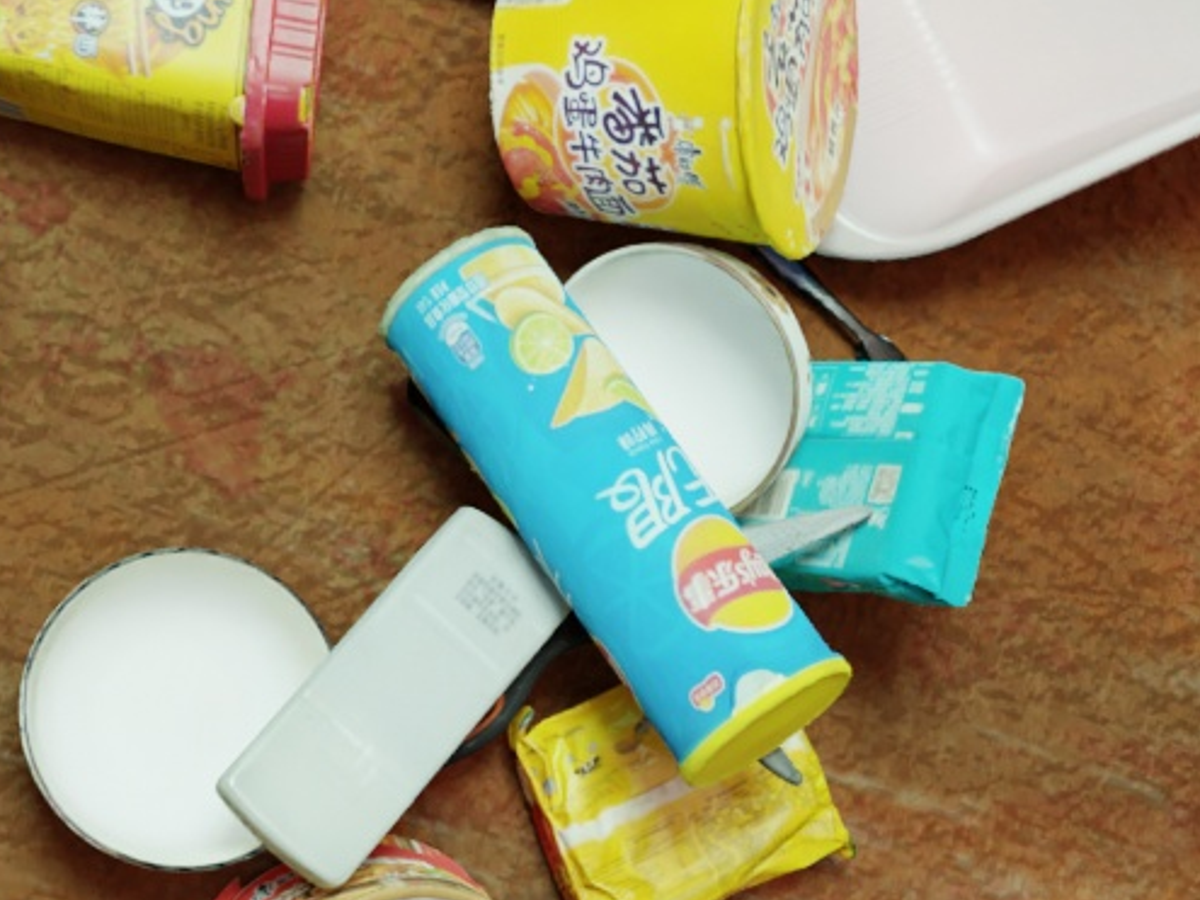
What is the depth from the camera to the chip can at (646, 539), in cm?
81.3
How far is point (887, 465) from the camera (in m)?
0.860
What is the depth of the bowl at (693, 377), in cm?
89.2
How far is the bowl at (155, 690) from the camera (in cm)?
82.4
